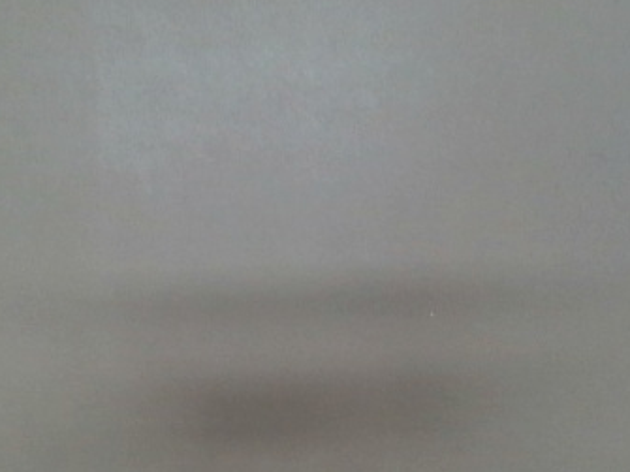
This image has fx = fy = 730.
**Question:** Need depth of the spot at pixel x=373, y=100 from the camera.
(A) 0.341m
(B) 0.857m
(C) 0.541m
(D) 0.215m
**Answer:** C

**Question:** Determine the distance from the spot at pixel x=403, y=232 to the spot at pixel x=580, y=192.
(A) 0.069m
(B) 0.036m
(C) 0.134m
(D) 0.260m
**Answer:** C

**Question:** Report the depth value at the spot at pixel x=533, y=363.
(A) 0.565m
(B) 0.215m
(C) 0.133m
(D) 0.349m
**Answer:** A

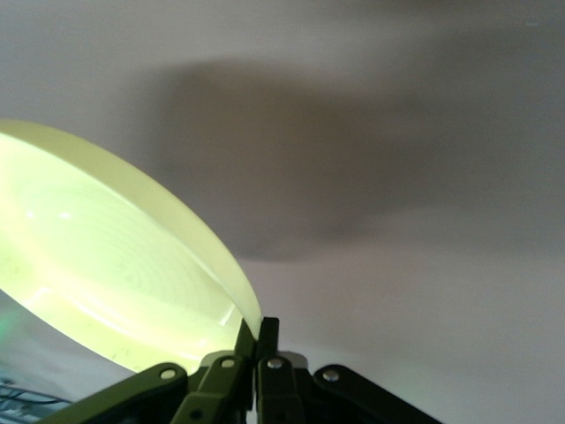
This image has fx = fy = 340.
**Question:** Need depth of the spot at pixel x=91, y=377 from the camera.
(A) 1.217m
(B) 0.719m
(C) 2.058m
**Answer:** B

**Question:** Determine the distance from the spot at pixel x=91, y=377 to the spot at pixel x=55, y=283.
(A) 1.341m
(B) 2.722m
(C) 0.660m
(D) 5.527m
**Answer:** C

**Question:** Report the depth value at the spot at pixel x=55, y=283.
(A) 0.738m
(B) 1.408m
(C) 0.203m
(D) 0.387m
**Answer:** C

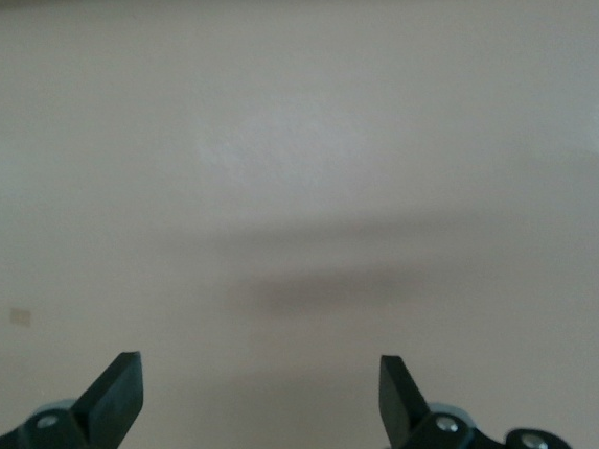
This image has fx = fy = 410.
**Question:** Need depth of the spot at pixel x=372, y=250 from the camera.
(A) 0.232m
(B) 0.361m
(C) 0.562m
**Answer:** C

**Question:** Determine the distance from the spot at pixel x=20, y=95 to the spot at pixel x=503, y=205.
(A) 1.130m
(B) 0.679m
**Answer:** B

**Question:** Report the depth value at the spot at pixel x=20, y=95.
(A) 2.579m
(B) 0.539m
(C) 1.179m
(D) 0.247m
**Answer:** B

